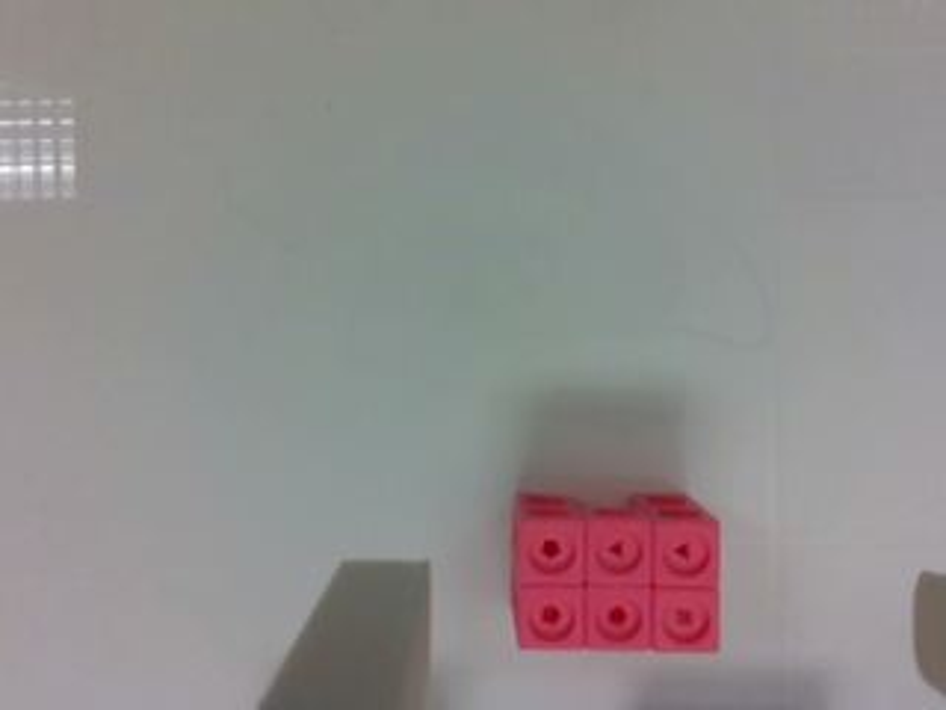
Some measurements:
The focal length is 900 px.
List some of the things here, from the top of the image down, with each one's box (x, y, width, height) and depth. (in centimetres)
- pink plastic cube block: [514, 494, 71, 92]; 26.6 cm
- pink plastic cube block: [630, 494, 91, 92]; 26.6 cm
- pink plastic cube block: [585, 509, 68, 77]; 26.7 cm
- pink plastic cube block: [585, 586, 68, 65]; 27.1 cm
- pink plastic cube block: [514, 586, 71, 65]; 27.2 cm
- pink plastic cube block: [653, 589, 68, 65]; 27.2 cm

